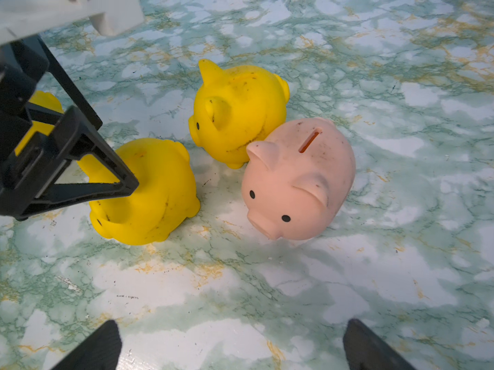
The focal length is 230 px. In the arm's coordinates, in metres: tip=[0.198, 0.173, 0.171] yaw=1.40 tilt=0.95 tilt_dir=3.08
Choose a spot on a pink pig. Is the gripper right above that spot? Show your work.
Pink pig: at (299, 176)
Spot straight below the gripper: (250, 331)
Gap right in the image ≈ 0.050 m
Gap up in the image ≈ 0.105 m
Image right, in the arm's axes = (cos(yaw), sin(yaw)) = (cos(1.40), sin(1.40)) = (0.170, 0.985)
Image up, in the arm's axes = (-sin(yaw), cos(yaw)) = (-0.985, 0.170)
Move = gap right * image right + gap up * image up = 0.050 * (0.170, 0.985) + 0.105 * (-0.985, 0.170) = (-0.095, 0.067) m
Target = tip + move = (0.198, 0.173) + (-0.095, 0.067) = (0.103, 0.240) m
Distance to move = sqrt((-0.095)^2 + 0.067^2) = 0.116 m
Lined up (within 0.02 m)? 0.116 >= 0.02, so no
